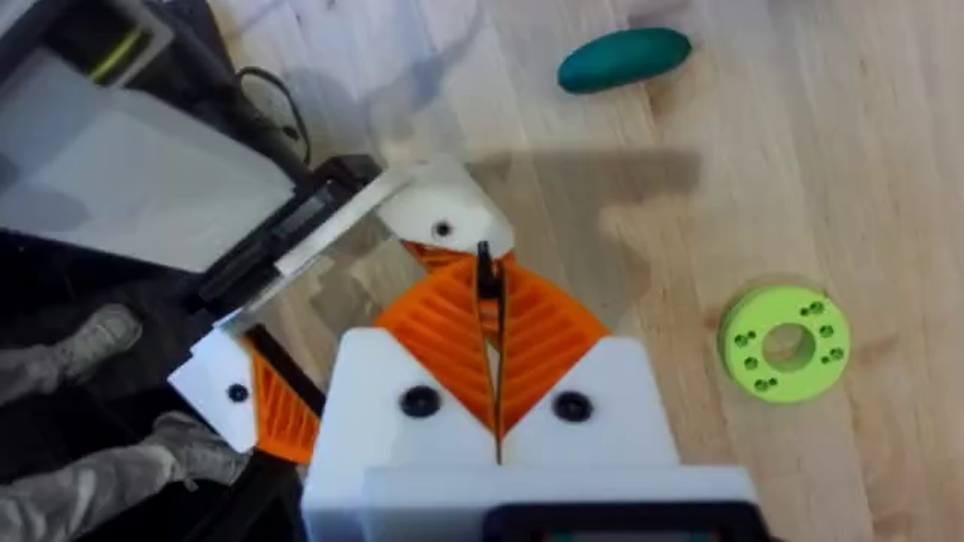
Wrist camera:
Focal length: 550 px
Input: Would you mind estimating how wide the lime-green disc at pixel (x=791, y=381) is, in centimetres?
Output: 9.2cm.
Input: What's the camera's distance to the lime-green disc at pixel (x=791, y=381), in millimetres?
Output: 406mm.
